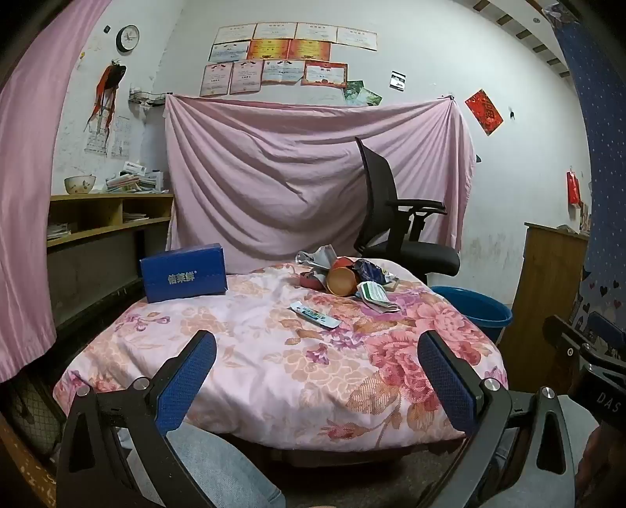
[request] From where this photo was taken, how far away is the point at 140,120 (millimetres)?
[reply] 1066
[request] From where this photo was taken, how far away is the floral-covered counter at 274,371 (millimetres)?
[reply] 222
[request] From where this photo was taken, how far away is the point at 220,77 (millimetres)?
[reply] 1113
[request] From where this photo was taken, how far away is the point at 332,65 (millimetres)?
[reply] 1151
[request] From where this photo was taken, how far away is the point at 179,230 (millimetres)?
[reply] 1227
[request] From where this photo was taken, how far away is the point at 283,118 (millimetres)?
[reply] 1160
